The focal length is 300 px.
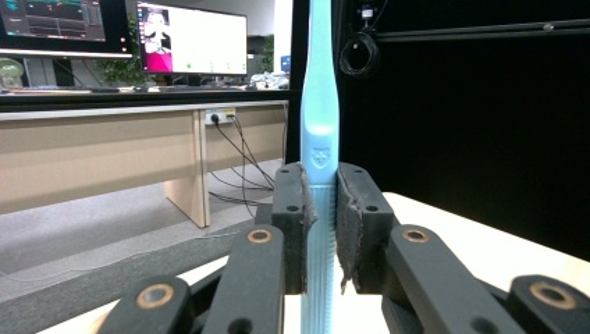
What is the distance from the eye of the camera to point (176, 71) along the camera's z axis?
1.59 meters

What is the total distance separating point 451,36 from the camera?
0.98 m

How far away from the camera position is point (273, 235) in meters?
0.07

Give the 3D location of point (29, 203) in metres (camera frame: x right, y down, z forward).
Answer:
(-1.015, 0.140, 1.146)

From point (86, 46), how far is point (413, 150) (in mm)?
1558

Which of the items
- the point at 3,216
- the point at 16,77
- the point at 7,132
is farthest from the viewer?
the point at 3,216

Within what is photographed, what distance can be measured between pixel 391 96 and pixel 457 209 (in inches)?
19.25

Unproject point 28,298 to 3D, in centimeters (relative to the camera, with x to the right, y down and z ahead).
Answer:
(-103.3, 50.8, 116.3)

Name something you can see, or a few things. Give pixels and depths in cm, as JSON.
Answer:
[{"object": "blue handle", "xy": [320, 139], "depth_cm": 9.6}]

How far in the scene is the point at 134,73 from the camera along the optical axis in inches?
125.85

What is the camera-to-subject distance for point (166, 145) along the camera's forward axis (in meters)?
1.39

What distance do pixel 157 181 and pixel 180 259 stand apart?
38.0 cm

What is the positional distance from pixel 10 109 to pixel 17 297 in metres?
0.90

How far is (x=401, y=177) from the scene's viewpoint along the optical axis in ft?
4.03

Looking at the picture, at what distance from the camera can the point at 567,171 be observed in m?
0.84

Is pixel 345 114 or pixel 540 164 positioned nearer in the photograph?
pixel 540 164

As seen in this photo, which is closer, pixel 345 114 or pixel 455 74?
pixel 455 74

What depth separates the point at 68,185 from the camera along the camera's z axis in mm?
1204
